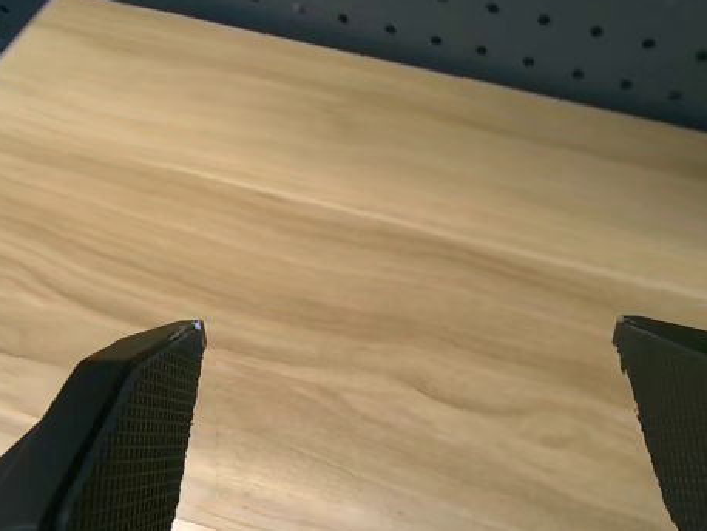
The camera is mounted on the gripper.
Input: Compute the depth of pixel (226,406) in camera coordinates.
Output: That's 22 cm.
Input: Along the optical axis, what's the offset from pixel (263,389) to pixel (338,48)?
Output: It's 11 cm farther away.
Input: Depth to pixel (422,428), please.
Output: About 22 cm from the camera.
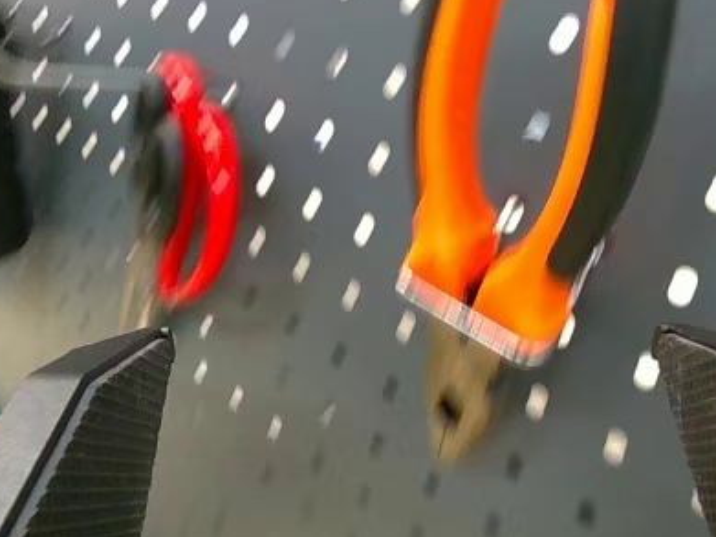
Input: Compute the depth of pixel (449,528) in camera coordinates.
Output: That's 23 cm.
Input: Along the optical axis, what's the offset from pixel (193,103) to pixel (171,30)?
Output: It's 4 cm farther away.
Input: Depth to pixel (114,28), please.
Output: About 29 cm from the camera.
